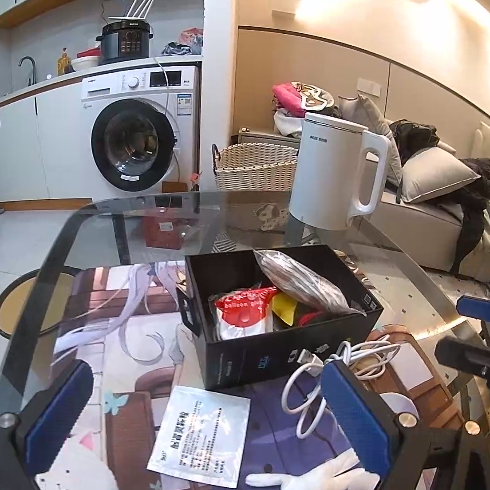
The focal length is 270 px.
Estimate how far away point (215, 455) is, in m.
0.190
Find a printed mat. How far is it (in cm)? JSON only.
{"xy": [129, 325], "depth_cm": 30.2}
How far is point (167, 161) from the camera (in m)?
1.166
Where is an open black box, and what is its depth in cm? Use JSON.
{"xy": [280, 356], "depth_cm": 22.6}
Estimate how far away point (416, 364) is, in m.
0.251
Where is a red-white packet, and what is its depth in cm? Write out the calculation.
Location: (243, 309)
Edges: (216, 317), (271, 309)
Size in pixels = √((271 − 216)² + (317 − 309)²) = 56 px
Actual size ≈ 5.4 cm
Distance = focal length × actual size ÷ size in pixels = 270 × 5.4 ÷ 56 = 26.0 cm
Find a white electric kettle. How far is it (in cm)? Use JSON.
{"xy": [336, 174], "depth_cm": 44.4}
